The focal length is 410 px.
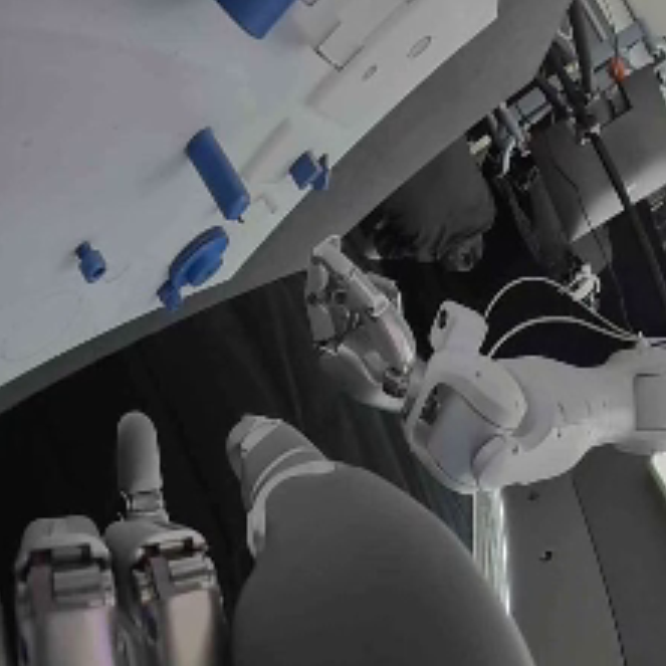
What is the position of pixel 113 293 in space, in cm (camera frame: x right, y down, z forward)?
(-16.1, -3.1, 27.6)

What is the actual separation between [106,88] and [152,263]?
0.18 meters

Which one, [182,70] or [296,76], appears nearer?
[182,70]

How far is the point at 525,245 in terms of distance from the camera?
2.62 m

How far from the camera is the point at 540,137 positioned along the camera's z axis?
5.070 feet

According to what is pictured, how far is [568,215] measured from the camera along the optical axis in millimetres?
1504

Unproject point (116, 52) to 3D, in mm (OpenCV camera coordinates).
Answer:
(-65, -79, 114)

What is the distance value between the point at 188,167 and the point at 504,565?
244.0 centimetres

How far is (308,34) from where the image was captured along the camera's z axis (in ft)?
0.66

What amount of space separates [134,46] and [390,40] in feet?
0.61

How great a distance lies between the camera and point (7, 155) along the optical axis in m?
0.10

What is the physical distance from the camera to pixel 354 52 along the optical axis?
214 mm

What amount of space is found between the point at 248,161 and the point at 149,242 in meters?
0.09

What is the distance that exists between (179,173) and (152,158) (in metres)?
0.03

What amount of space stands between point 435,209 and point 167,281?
1.34 meters

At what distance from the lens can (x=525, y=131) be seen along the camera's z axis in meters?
1.58

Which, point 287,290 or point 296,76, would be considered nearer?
point 296,76

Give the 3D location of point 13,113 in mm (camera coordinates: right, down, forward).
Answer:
(-90, -61, 95)

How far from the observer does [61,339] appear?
25.8 centimetres

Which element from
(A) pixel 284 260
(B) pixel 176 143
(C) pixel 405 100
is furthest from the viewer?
(A) pixel 284 260

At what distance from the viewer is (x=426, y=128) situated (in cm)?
58.0

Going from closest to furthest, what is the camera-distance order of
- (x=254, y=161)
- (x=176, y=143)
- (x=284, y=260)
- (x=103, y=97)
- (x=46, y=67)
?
(x=46, y=67)
(x=103, y=97)
(x=176, y=143)
(x=254, y=161)
(x=284, y=260)

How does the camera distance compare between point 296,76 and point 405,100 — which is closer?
point 296,76
